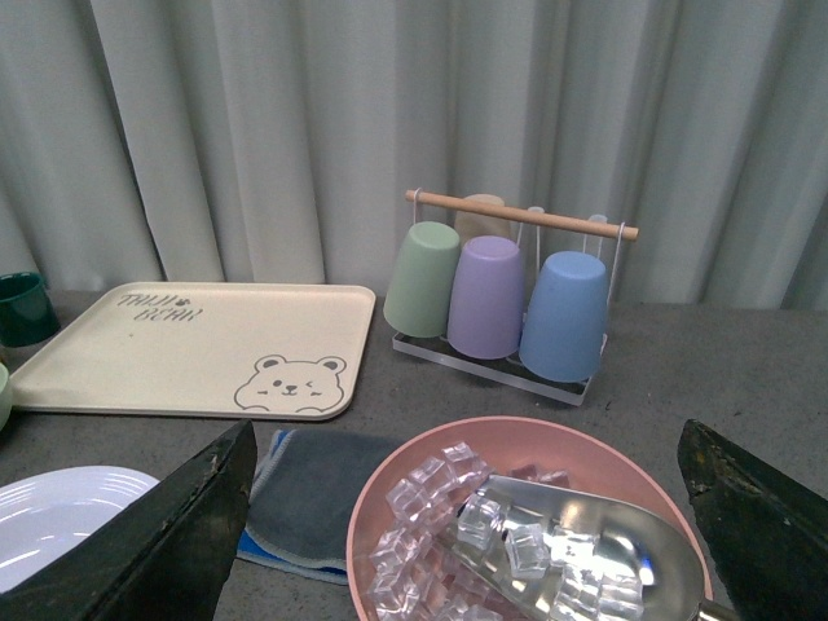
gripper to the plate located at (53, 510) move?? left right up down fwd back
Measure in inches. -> left: 11.6, down: 10.5, forward: 7.7
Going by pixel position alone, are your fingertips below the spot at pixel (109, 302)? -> yes
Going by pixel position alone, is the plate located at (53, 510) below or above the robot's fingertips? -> below
